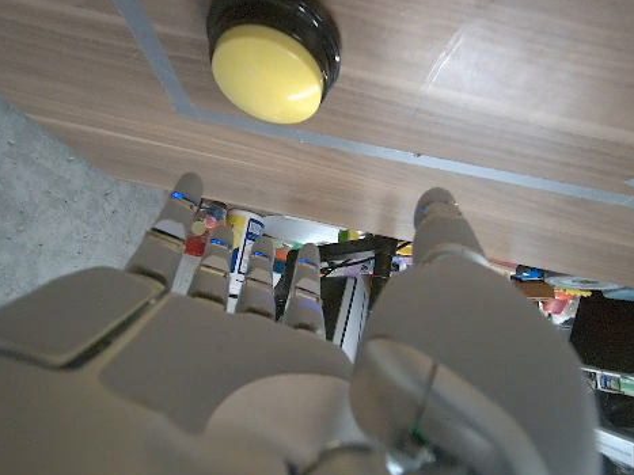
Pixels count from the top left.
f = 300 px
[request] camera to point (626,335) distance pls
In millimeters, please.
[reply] The camera sees point (626,335) at a depth of 727 mm.
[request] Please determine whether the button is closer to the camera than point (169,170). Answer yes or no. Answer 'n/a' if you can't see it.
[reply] yes
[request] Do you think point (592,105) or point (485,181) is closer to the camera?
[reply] When point (592,105) and point (485,181) are compared by distance to the camera, the closer is point (592,105).
